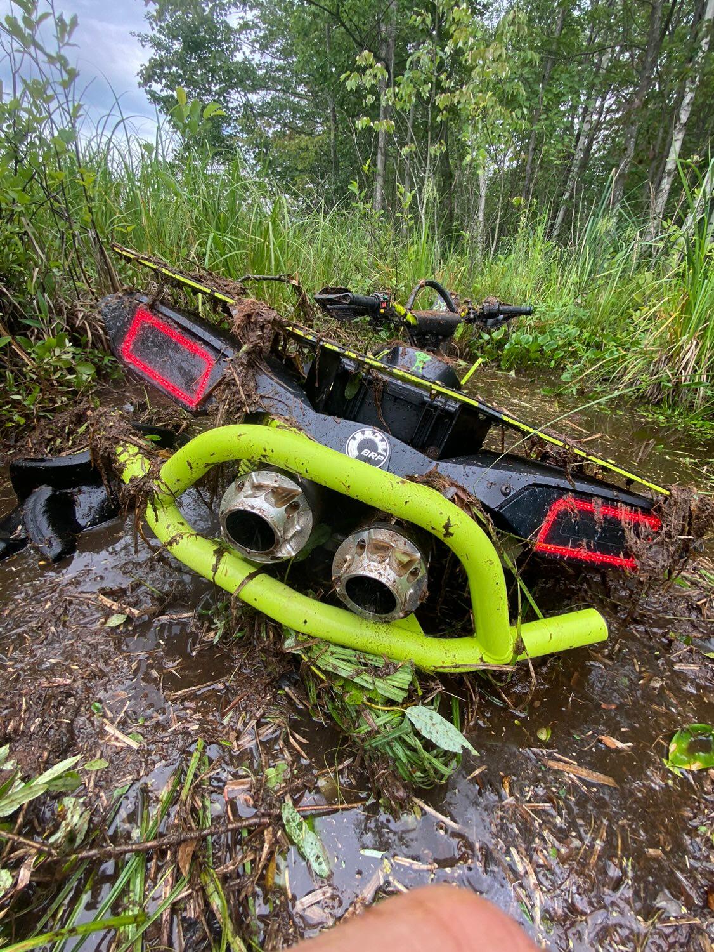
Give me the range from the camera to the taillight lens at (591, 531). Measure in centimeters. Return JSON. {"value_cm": 87.1}
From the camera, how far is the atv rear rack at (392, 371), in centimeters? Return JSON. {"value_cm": 92.2}
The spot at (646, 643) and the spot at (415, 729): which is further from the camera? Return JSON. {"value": "spot at (646, 643)"}
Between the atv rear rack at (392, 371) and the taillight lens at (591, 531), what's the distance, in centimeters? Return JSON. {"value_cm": 39.9}
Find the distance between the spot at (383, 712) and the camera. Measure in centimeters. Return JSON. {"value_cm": 83.5}
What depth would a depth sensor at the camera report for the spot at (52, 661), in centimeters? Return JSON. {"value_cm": 93.5}
